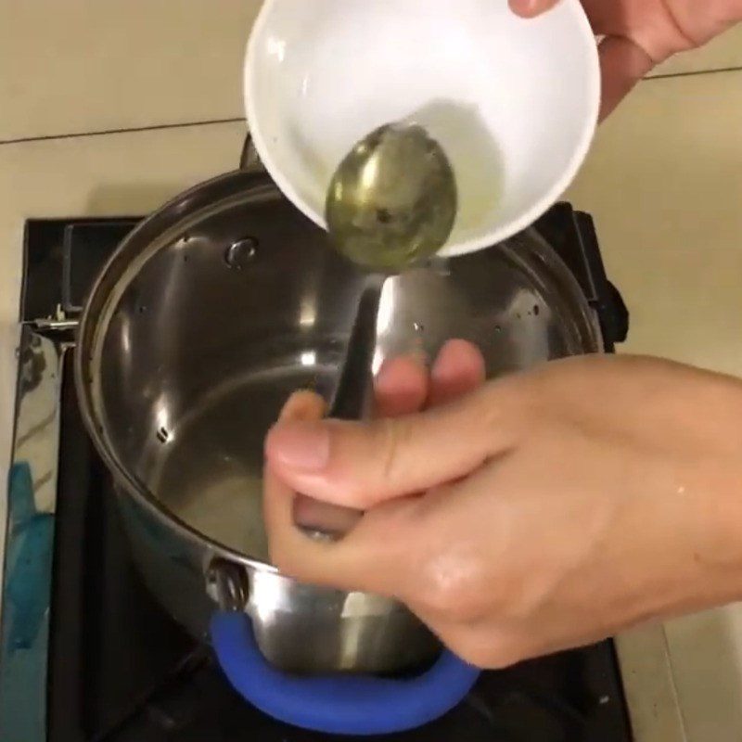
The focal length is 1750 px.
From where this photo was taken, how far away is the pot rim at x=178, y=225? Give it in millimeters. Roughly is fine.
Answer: ~694 mm
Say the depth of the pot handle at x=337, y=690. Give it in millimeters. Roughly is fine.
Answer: ~621 mm
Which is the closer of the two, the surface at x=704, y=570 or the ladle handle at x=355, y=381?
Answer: the surface at x=704, y=570
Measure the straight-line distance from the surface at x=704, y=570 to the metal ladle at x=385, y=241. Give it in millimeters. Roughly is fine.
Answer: ~180 mm
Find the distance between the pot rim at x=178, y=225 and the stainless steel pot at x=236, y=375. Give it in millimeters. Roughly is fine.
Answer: ~100 mm
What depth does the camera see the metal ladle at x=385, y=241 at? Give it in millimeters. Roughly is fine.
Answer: ~640 mm
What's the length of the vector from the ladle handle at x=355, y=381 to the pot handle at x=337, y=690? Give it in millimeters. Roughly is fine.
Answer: ~110 mm
